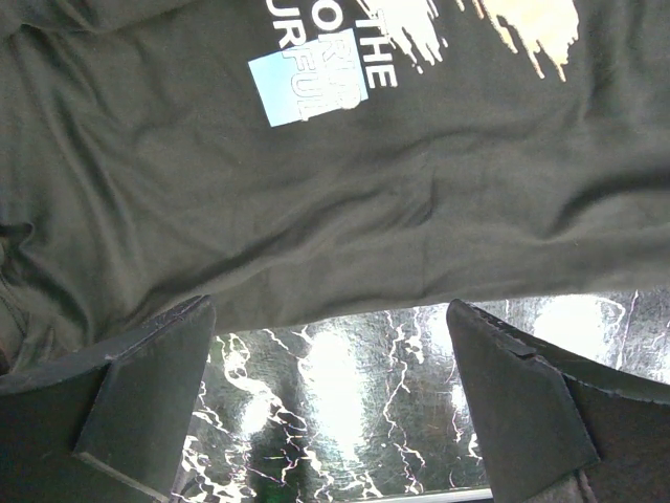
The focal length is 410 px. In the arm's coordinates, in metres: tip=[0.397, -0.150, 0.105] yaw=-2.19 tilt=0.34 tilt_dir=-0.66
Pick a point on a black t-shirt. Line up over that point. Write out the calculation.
Black t-shirt: at (300, 161)
Going straight down, the gripper lands at: (331, 209)
Gap right in the picture ≈ -0.016 m
Gap up in the picture ≈ 0.026 m
Picture right, in the arm's axes = (cos(yaw), sin(yaw)) = (cos(-2.19), sin(-2.19)) = (-0.580, -0.814)
Picture up, in the arm's axes = (-sin(yaw), cos(yaw)) = (0.814, -0.580)
Move = gap right × picture right + gap up × picture up = -0.016 × (-0.580, -0.814) + 0.026 × (0.814, -0.580) = (0.030, -0.002) m
New position = tip + move = (0.397, -0.150) + (0.030, -0.002) = (0.427, -0.152) m
Distance to move = √(0.030² + (-0.002)²) = 0.030 m
Lined up to begin with (within 0.02 m)? 0.030 ≥ 0.02, so no
